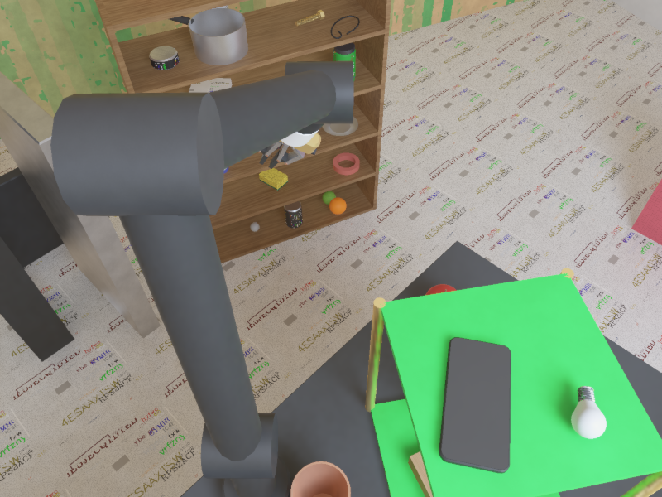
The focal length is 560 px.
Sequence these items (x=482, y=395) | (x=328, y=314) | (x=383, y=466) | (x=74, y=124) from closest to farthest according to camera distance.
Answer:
(x=74, y=124)
(x=482, y=395)
(x=383, y=466)
(x=328, y=314)

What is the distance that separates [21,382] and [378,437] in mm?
1594

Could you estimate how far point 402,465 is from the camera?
0.882m

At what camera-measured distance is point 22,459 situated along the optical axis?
180.2 cm

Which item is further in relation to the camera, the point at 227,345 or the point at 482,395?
the point at 482,395

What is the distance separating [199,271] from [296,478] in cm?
47.3

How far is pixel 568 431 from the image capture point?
597 millimetres

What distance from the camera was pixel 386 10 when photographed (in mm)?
1769

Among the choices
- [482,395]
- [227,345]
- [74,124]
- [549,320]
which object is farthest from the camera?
[549,320]

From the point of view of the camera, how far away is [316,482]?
83.2 cm

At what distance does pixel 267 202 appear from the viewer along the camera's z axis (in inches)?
86.80

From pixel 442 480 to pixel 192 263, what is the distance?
1.141 feet

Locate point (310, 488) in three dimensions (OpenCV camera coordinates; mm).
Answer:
(-30, 360, 836)

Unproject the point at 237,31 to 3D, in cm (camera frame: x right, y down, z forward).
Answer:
(-27.6, -64.1, 164.8)

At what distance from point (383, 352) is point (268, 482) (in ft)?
1.074

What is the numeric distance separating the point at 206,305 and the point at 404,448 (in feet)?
1.868

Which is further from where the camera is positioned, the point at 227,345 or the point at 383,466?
the point at 383,466

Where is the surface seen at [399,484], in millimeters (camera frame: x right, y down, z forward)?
(106, 366, 864)

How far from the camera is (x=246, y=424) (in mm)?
624

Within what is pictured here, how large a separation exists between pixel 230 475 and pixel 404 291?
0.530m

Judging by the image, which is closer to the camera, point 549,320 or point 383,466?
point 549,320

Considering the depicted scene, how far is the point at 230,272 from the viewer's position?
89.36 inches

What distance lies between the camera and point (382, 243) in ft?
7.740
